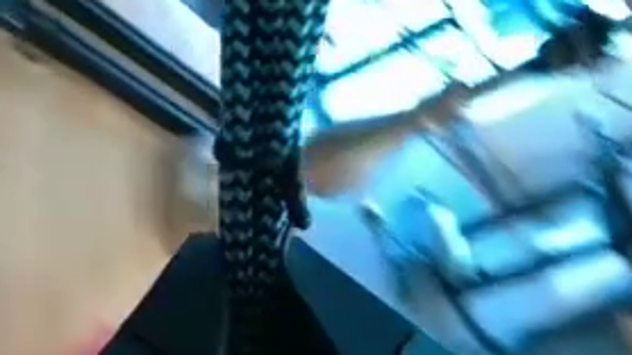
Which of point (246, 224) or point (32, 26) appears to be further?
point (32, 26)

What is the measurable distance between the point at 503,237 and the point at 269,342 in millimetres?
3558

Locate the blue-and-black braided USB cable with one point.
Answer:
(251, 160)

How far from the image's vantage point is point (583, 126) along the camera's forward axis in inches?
138.69

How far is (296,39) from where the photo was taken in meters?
0.086

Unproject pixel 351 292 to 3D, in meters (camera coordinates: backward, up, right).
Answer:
(-0.087, -0.013, 0.004)

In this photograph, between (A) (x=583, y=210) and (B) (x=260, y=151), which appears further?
(A) (x=583, y=210)

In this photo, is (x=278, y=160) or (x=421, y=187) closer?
(x=278, y=160)

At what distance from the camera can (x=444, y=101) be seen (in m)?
0.554

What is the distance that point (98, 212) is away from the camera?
0.518 metres

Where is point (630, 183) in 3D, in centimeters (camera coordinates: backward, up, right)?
(-325.3, -1.6, 124.8)

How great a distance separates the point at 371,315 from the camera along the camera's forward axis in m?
0.081

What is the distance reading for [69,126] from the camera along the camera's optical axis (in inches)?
20.61

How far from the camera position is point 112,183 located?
54.5cm

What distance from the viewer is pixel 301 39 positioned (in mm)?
86

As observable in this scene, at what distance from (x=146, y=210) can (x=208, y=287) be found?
499 mm

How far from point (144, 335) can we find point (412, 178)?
3.887 meters

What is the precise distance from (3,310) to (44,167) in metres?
0.113
